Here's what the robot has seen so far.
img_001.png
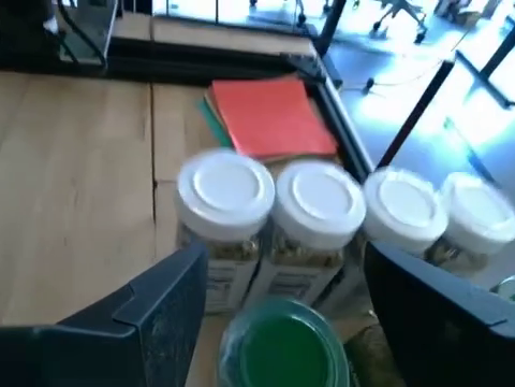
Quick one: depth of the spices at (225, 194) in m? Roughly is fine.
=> 0.15
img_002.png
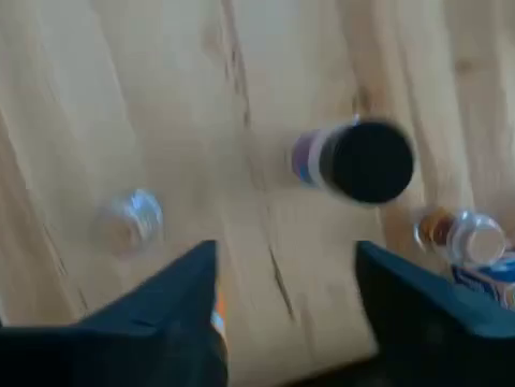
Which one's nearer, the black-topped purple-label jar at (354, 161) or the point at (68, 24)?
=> black-topped purple-label jar at (354, 161)
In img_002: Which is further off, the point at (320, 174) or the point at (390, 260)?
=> point at (320, 174)
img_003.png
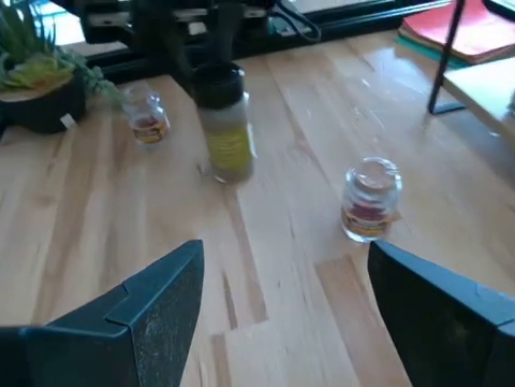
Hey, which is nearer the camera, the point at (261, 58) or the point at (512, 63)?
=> point at (512, 63)
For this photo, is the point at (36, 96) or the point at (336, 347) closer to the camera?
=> point at (336, 347)
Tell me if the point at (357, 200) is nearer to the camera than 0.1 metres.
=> Nope
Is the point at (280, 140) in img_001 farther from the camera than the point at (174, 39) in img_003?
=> Yep
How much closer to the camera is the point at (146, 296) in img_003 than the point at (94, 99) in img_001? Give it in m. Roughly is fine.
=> 0.33
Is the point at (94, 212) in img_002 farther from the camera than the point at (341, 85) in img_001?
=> Nope
